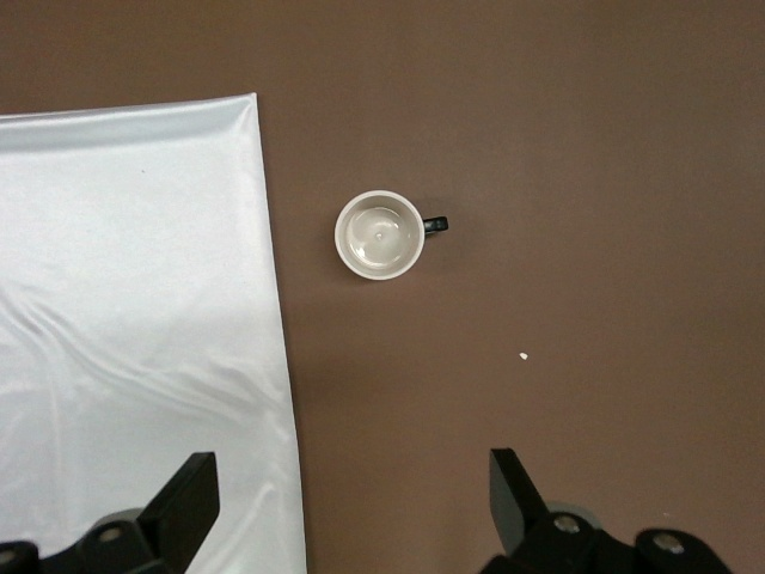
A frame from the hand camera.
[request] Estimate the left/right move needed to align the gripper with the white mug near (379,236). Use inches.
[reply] right by 0.3 inches
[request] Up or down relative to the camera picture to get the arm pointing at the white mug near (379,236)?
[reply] up
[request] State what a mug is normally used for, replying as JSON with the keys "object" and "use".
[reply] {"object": "mug", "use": "holding drinks such as coffee or tea"}
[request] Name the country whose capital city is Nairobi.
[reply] Kenya
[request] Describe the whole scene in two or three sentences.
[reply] A mug with a pale interior and a dark handle sits on a plain brown surface, seen from above. A shiny white cloth covers the left side, and a tiny white speck lies on the brown area to the right. Black robotic gripper parts reach in from the bottom edge.
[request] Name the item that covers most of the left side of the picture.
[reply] A shiny white cloth
